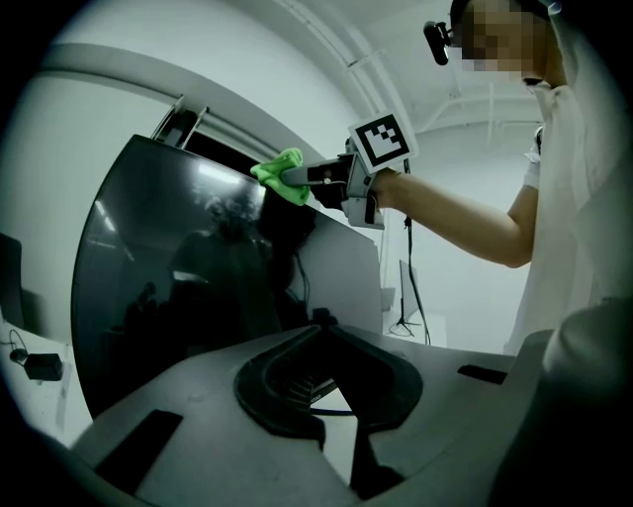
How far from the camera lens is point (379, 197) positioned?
20.9 centimetres

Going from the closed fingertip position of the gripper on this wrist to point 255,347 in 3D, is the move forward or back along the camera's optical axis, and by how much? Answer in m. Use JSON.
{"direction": "back", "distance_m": 0.037}

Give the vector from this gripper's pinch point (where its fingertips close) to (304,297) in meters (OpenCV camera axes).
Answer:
(-0.034, 0.019, 0.126)

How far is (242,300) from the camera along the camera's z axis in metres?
0.17

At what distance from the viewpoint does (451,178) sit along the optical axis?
1.42 m

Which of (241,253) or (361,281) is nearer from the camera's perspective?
(241,253)

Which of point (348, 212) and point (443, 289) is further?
point (443, 289)

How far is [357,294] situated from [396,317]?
3.731 feet

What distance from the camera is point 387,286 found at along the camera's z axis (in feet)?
5.04

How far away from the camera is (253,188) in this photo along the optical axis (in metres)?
0.20

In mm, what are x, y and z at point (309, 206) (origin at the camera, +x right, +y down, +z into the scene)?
(-21, -90, 281)

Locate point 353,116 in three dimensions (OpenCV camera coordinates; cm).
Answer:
(33.9, -137.8, 117.8)

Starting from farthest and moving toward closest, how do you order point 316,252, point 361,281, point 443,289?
point 443,289 → point 361,281 → point 316,252

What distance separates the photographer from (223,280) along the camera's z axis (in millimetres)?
153

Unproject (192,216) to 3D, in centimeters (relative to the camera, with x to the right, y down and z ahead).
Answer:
(-14.4, -4.1, 13.7)

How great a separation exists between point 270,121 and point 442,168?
2130 mm

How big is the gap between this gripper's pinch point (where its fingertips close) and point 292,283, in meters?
0.12

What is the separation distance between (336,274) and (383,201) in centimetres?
16.8

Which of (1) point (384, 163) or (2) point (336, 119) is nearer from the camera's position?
(1) point (384, 163)

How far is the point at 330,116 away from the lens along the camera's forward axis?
90.2 cm

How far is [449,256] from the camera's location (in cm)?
134.7

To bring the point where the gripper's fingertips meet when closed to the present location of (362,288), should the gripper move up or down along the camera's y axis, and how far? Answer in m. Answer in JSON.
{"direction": "down", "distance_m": 0.041}

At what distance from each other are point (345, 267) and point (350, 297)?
69 millimetres

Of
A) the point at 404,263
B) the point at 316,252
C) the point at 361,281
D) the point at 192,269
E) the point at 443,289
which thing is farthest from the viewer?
the point at 443,289

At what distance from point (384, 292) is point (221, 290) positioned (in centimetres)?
133.9

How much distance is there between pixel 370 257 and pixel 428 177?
2.00 meters

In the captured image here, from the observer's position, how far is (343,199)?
229 mm
